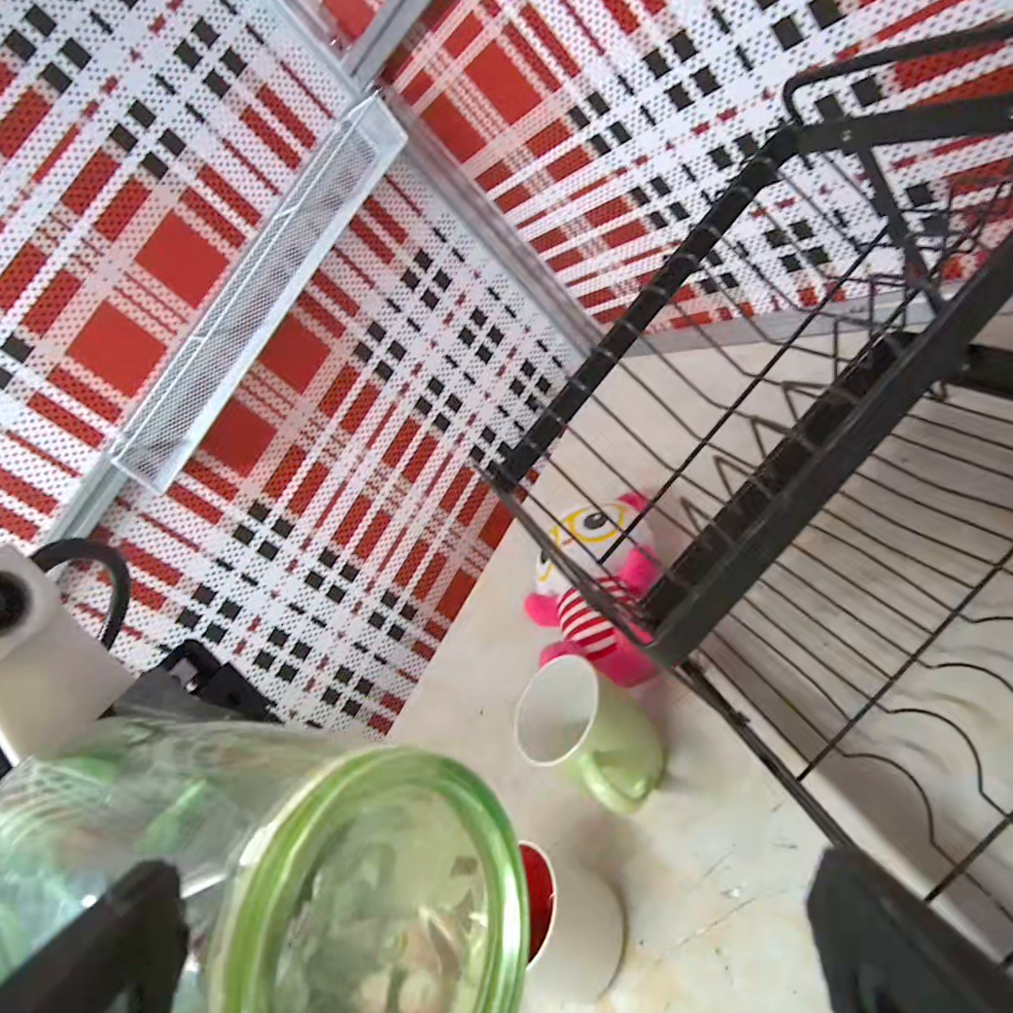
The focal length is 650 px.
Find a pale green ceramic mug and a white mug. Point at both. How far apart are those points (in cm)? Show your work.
Pale green ceramic mug: at (594, 734), depth ≈ 46.1 cm
White mug: at (575, 953), depth ≈ 43.3 cm
Gap across the image ≈ 12.9 cm
Depth gap = 46.1 − 43.3 = 2.8 cm
Straight-line distance = √(gap across the image² + depth gap²) = √(12.9² + 2.8²) = 13.2 cm
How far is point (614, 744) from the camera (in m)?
0.47
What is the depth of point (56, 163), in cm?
64.9
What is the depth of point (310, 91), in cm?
75.8
